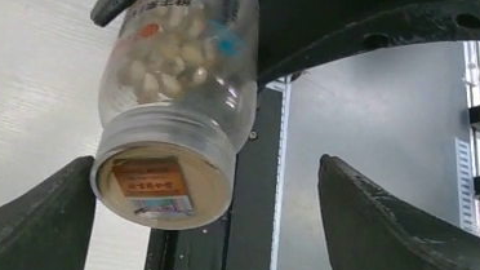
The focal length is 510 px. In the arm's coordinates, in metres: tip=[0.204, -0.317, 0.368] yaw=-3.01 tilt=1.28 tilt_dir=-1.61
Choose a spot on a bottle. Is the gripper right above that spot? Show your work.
Bottle: pixel (178, 88)
Where the gripper would land: (207, 165)
Error right in the image ≈ -0.013 m
Error up in the image ≈ 0.020 m
Image right, in the arm's axes = (cos(yaw), sin(yaw)) = (cos(-3.01), sin(-3.01)) = (-0.991, -0.131)
Image up, in the arm's axes = (-sin(yaw), cos(yaw)) = (0.131, -0.991)
Move = error right × image right + error up × image up = -0.013 × (-0.991, -0.131) + 0.020 × (0.131, -0.991) = (0.016, -0.018) m
Goal = tip + move = (0.204, -0.317) + (0.016, -0.018) = (0.220, -0.335) m
Distance to move = √(0.016² + (-0.018)²) = 0.024 m
Lined up (within 0.02 m)? 0.024 ≥ 0.02, so no
